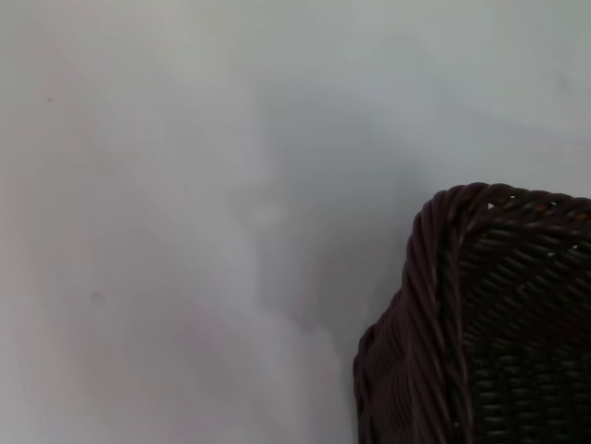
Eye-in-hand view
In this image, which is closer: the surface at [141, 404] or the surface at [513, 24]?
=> the surface at [141, 404]
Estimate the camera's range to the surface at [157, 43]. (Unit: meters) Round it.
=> approx. 0.33 m
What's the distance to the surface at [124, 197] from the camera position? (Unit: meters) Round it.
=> approx. 0.29 m
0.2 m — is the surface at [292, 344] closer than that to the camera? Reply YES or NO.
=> NO
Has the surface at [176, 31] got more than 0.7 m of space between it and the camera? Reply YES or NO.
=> NO
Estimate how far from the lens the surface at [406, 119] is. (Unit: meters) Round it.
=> approx. 0.36 m
